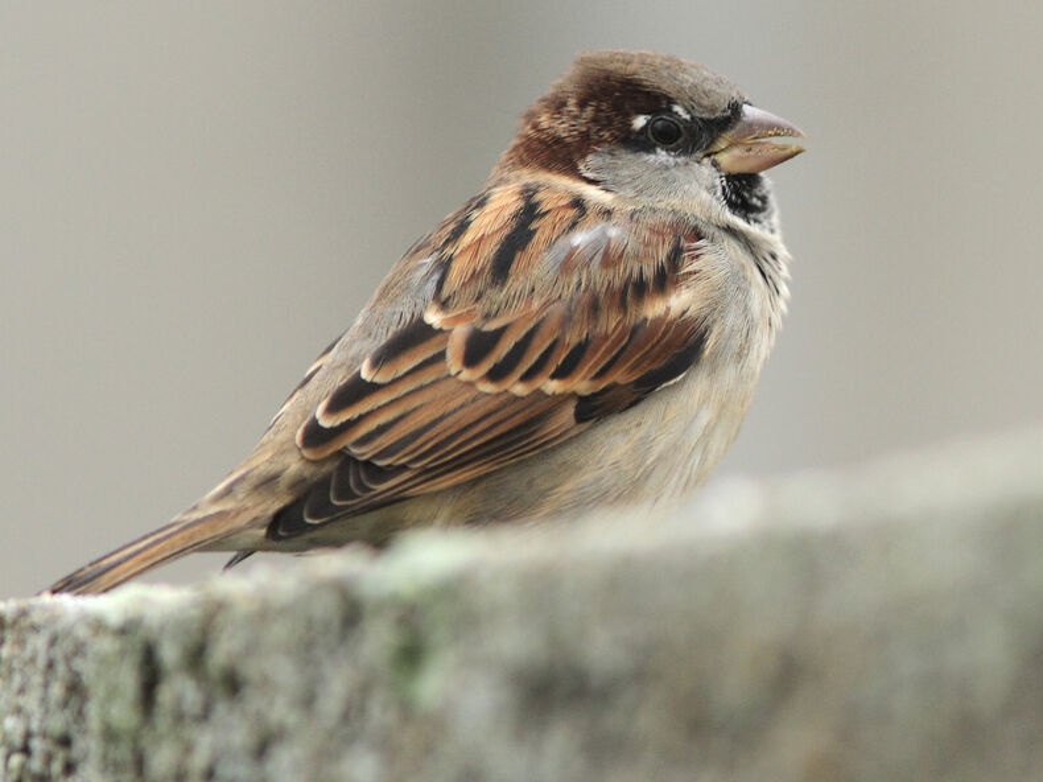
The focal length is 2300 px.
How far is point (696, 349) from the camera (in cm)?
35.9
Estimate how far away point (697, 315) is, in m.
0.360
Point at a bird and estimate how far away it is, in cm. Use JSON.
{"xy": [536, 337], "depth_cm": 35.1}
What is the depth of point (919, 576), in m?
0.192
